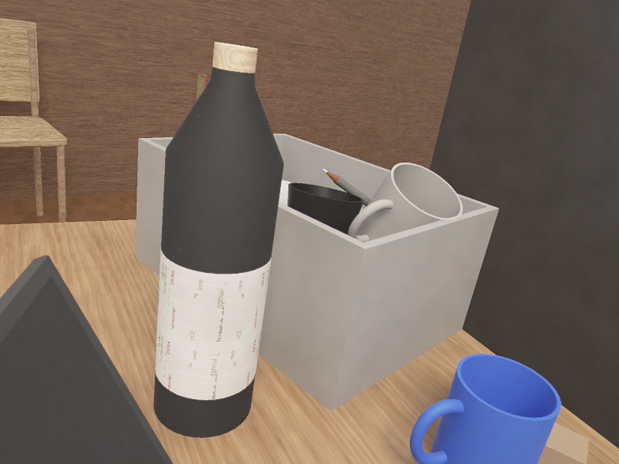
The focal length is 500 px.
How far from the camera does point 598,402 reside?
2.633 ft

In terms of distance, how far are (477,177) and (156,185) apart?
2.125 ft

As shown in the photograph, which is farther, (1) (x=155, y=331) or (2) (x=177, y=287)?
(1) (x=155, y=331)

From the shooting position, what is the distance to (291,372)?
0.501 metres

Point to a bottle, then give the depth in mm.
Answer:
(215,252), 354 mm

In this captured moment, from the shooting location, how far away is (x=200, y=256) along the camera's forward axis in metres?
0.355

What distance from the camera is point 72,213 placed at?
2.411 metres

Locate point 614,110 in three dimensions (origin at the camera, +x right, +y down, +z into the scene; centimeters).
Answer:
(46.7, -18.5, 75.7)

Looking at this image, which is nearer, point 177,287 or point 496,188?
point 177,287

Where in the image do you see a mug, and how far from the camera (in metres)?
(485, 424), 0.371 metres

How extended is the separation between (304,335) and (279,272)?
0.066 meters

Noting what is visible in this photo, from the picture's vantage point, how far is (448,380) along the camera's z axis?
544 millimetres

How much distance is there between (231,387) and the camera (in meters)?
0.408

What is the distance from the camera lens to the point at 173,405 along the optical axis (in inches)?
16.12

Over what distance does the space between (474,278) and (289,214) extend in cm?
28.2

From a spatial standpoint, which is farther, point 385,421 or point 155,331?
point 155,331

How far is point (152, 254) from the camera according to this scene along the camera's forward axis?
66.6cm

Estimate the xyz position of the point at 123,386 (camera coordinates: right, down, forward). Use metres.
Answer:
(-0.109, 0.091, 0.292)

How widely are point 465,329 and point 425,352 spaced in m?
0.497
